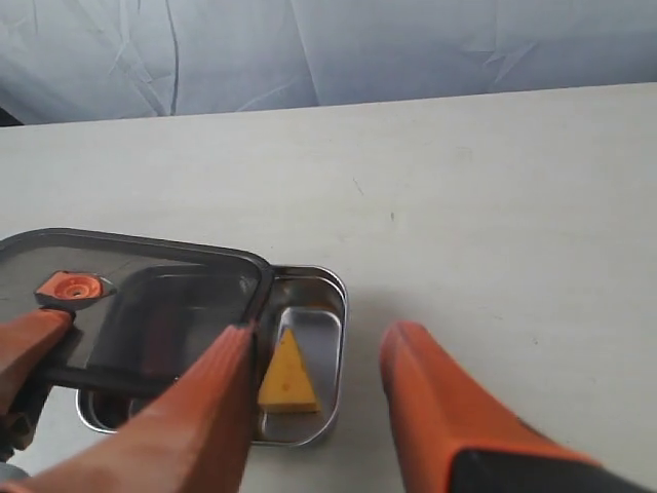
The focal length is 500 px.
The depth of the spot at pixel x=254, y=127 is 0.657 metres.
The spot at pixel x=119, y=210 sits 0.614 metres from the camera.
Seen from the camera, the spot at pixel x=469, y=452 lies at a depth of 0.069 metres.
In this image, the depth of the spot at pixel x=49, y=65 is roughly 0.762 metres.
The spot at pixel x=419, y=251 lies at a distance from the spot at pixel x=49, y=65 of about 0.625 metres.
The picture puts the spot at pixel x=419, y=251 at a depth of 0.510 metres.
